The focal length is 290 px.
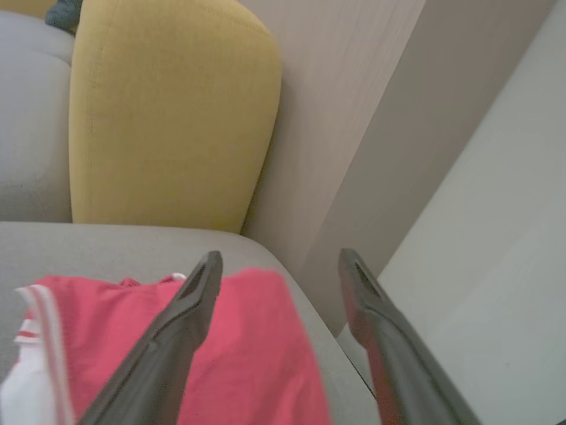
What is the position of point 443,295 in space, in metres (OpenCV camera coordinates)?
(0.292, 0.151, 0.523)

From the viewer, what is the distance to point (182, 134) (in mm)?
442

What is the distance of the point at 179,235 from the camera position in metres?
0.421

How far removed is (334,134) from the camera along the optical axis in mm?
431

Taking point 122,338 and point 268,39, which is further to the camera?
point 268,39

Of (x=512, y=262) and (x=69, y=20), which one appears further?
(x=69, y=20)

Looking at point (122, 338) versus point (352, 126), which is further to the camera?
point (352, 126)

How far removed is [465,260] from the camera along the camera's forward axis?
1.624 feet

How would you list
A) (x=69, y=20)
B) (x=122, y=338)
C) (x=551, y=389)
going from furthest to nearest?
(x=69, y=20) → (x=551, y=389) → (x=122, y=338)

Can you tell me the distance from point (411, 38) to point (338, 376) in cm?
38.6

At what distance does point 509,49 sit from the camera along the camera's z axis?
0.420m

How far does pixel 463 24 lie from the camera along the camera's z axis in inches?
14.30

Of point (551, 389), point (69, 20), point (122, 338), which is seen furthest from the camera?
point (69, 20)

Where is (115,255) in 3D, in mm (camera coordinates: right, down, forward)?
(-192, 50, 325)

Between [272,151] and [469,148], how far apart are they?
1.099 ft

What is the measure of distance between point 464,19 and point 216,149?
1.213ft

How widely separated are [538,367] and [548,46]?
0.463 m

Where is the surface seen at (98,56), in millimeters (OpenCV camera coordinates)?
(-233, -196, 370)

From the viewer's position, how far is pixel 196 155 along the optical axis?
470 mm

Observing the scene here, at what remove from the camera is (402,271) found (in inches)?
23.15

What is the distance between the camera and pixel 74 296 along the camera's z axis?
0.183 m

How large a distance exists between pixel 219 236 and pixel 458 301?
0.428 m

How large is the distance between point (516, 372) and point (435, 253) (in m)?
0.218
